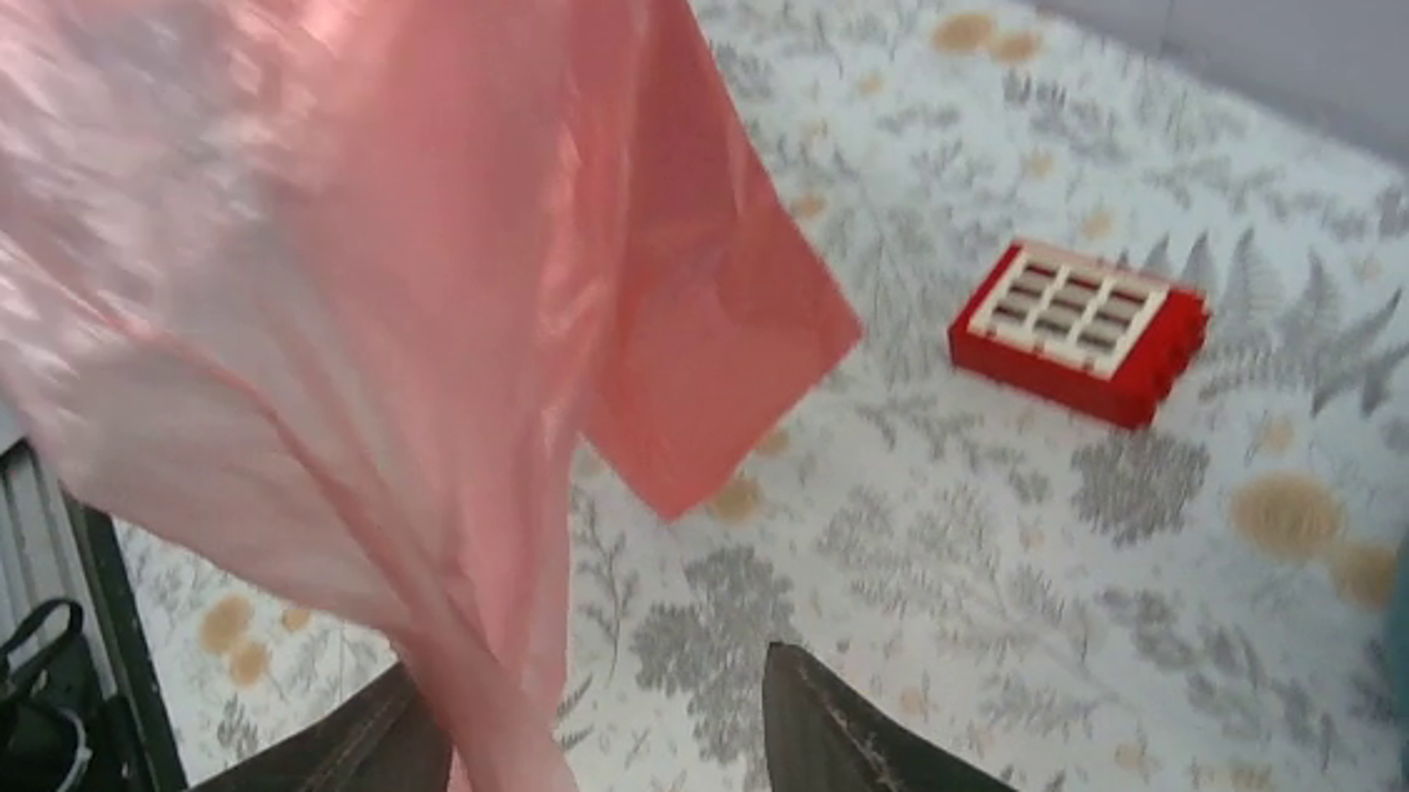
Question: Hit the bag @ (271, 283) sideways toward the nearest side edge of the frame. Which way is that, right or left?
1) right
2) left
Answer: 2

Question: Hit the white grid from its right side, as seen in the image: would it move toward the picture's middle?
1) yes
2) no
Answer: 1

